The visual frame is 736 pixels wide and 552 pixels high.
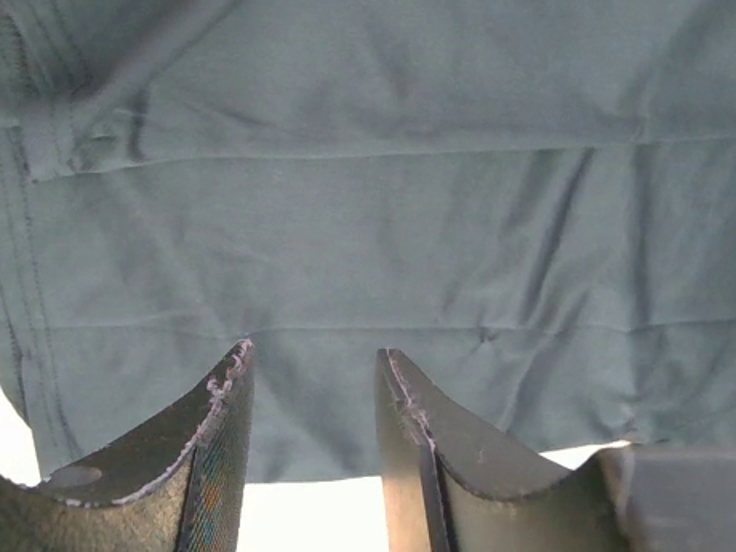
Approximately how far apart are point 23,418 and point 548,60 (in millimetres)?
285

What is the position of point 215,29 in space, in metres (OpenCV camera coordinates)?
(-0.055, -0.089, 0.224)

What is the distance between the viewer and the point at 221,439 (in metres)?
0.093

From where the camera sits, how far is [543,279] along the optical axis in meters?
0.332

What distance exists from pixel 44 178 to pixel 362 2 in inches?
5.37

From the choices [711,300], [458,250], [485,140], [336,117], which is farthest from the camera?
[711,300]

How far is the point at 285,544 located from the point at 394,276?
201 mm

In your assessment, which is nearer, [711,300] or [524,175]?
[524,175]

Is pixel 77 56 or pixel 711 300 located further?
pixel 711 300

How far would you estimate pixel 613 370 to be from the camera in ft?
1.264

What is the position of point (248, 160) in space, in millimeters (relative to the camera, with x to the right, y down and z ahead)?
(-48, -47, 253)

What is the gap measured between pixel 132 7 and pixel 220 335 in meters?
0.146

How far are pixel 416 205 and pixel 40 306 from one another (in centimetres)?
17.0

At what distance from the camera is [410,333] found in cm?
32.6

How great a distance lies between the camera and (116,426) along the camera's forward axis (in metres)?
0.303

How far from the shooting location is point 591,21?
10.40 inches

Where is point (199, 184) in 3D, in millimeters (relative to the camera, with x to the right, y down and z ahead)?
(-69, -37, 252)

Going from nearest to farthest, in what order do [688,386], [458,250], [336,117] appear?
[336,117]
[458,250]
[688,386]

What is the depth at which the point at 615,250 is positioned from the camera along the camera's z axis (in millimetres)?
335

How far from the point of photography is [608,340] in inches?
14.57

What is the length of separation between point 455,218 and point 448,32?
8.4cm

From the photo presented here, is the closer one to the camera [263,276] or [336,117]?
[336,117]

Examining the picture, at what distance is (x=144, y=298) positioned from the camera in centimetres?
27.1
